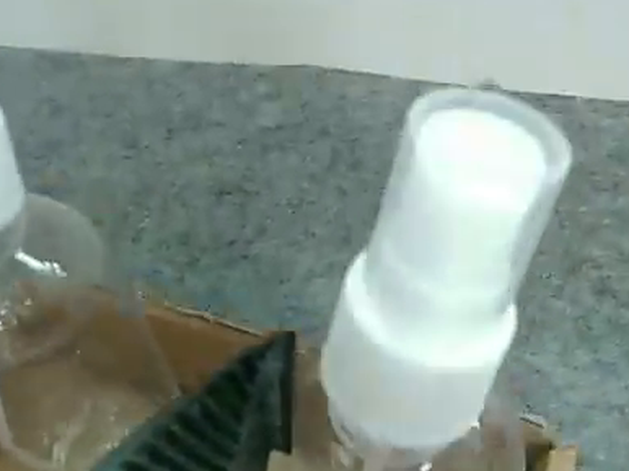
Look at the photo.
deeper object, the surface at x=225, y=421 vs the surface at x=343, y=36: the surface at x=343, y=36
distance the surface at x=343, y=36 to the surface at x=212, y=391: 21.1 cm
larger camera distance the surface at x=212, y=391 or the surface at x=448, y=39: the surface at x=448, y=39
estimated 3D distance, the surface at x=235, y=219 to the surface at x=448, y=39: 10.8 cm
